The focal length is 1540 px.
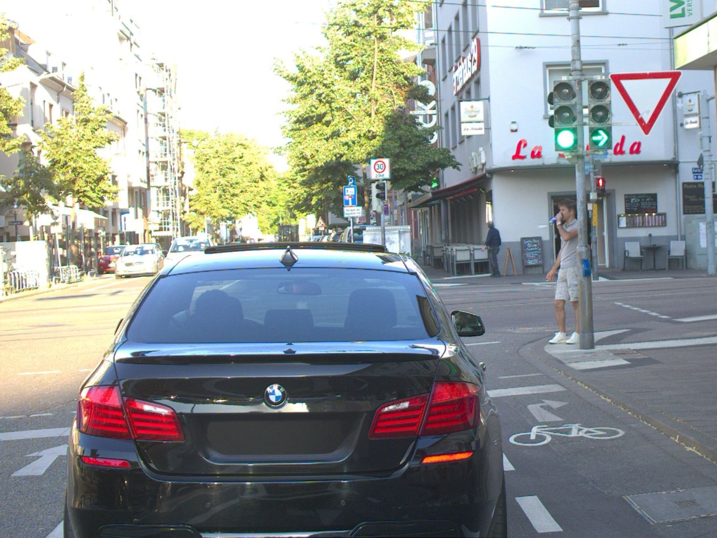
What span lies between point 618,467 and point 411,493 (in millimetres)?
4220

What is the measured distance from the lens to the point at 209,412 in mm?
5765

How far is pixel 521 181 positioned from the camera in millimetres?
46718

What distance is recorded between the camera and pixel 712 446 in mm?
9831

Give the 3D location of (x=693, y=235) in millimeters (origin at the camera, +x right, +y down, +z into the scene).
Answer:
(10260, -1029, 46833)

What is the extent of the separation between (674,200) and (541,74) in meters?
5.57

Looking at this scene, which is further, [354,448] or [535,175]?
[535,175]

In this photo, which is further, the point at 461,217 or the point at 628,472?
the point at 461,217

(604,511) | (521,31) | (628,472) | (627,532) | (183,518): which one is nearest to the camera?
(183,518)

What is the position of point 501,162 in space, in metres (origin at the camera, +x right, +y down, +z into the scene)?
(4.48, -3.31, 48.07)

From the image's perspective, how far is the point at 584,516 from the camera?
8255 mm

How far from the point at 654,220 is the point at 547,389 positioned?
3351cm

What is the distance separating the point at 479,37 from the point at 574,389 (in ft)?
136

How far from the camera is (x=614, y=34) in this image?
1832 inches

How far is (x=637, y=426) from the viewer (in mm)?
11359

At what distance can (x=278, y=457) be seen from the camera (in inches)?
230

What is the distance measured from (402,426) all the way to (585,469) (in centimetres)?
406

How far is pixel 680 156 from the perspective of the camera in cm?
4668

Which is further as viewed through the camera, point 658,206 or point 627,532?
point 658,206

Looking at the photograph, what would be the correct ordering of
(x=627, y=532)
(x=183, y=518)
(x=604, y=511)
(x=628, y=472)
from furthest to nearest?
1. (x=628, y=472)
2. (x=604, y=511)
3. (x=627, y=532)
4. (x=183, y=518)

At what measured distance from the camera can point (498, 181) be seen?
49319mm

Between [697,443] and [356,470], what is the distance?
15.9 ft

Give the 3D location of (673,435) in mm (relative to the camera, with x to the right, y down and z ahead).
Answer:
(2229, 1168, 10832)
